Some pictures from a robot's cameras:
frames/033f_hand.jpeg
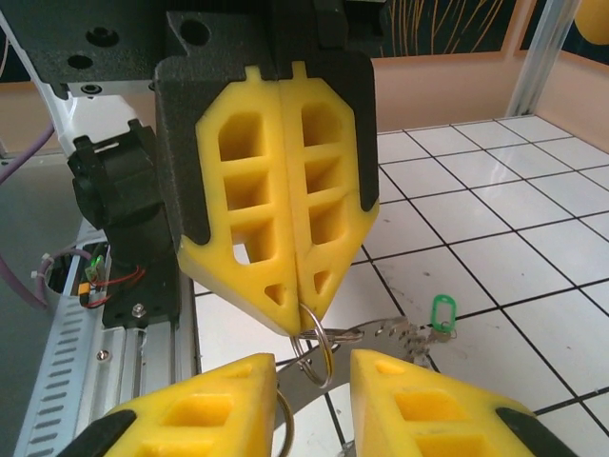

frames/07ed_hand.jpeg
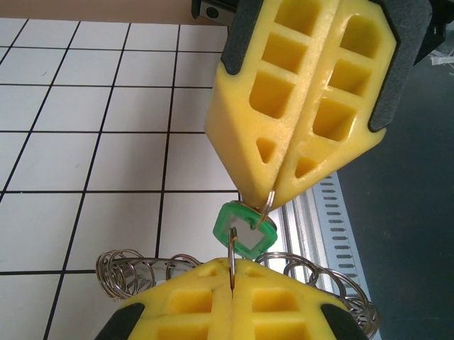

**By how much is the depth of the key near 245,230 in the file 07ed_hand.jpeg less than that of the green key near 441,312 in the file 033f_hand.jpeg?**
28 cm

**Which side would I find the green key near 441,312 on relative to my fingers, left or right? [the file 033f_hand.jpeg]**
right

